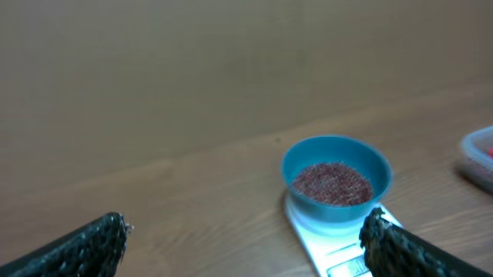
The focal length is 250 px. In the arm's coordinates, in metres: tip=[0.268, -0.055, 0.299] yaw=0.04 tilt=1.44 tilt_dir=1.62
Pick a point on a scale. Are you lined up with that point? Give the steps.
Scale: at (329, 239)
Where the gripper would land, going straight down: below the image
Gap right in the image ≈ 0.099 m
Gap up in the image ≈ 0.175 m
Image right, in the arm's axes = (cos(yaw), sin(yaw)) = (cos(0.04), sin(0.04)) = (0.999, 0.040)
Image up, in the arm's axes = (-sin(yaw), cos(yaw)) = (-0.040, 0.999)
Move = gap right × image right + gap up × image up = 0.099 × (0.999, 0.040) + 0.175 × (-0.040, 0.999) = (0.092, 0.179) m
New position = tip + move = (0.268, -0.055) + (0.092, 0.179) = (0.360, 0.124) m
Length of the move = √(0.092² + 0.179²) = 0.201 m
Lined up (within 0.02 m)? 0.201 ≥ 0.02, so no
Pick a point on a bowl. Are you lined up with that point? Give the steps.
Bowl: at (336, 148)
Where the gripper would land, going straight down: below the image
Gap right in the image ≈ 0.146 m
Gap up in the image ≈ 0.320 m
Image right, in the arm's axes = (cos(yaw), sin(yaw)) = (cos(0.04), sin(0.04)) = (0.999, 0.040)
Image up, in the arm's axes = (-sin(yaw), cos(yaw)) = (-0.040, 0.999)
Move = gap right × image right + gap up × image up = 0.146 × (0.999, 0.040) + 0.320 × (-0.040, 0.999) = (0.133, 0.326) m
New position = tip + move = (0.268, -0.055) + (0.133, 0.326) = (0.401, 0.271) m
Length of the move = √(0.133² + 0.326²) = 0.352 m
Lined up (within 0.02 m)? 0.352 ≥ 0.02, so no
